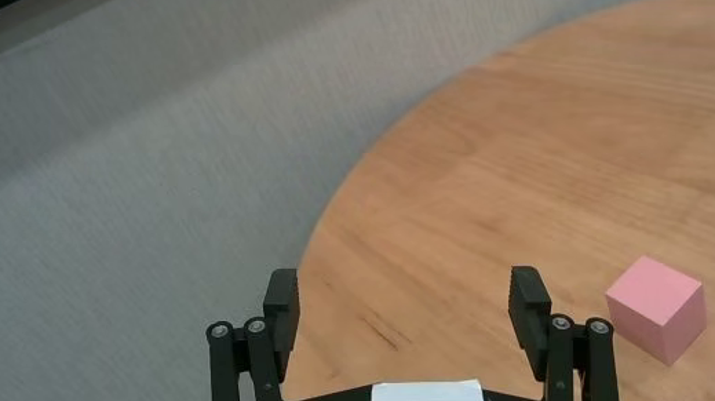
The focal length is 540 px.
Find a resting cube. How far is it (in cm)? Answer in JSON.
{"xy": [656, 303], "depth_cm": 24.3}
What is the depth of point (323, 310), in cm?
36.0
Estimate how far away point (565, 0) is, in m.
0.578
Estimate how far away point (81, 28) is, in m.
0.425
